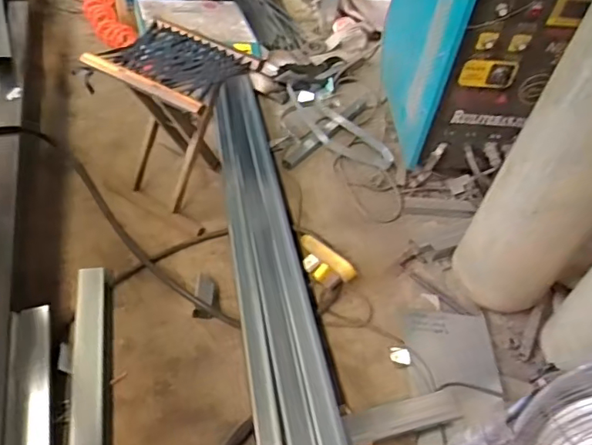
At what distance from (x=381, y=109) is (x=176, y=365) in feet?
3.958

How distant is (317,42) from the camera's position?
7.206 ft

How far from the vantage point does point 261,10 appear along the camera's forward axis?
2.241m

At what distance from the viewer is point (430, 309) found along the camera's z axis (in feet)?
4.254

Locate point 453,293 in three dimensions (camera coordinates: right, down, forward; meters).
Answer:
(0.376, 0.171, 1.334)

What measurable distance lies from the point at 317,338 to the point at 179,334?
306 millimetres

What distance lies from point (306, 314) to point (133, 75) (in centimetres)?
66.0

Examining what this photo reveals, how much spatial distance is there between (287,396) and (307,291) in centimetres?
25.8

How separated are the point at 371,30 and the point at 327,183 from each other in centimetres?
93.9

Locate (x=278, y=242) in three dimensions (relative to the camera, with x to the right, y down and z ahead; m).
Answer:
(-0.046, 0.050, 1.321)

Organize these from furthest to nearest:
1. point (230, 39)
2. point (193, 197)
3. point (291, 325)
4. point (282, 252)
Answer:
point (230, 39), point (193, 197), point (282, 252), point (291, 325)

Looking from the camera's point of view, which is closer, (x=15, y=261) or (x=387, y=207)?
(x=15, y=261)

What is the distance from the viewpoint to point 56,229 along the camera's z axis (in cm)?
134.4

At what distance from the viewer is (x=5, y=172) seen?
53.08 inches

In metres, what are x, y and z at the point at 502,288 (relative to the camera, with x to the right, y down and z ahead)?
(0.468, 0.150, 1.281)

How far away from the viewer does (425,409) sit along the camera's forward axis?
114.8cm

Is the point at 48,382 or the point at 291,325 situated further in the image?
the point at 291,325

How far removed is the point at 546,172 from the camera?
1012 millimetres

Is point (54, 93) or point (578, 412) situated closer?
point (578, 412)

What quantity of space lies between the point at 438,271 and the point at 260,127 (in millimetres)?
699

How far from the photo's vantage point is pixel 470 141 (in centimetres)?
151.3

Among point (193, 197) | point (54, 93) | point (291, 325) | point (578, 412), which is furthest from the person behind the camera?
point (54, 93)

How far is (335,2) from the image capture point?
2235 millimetres
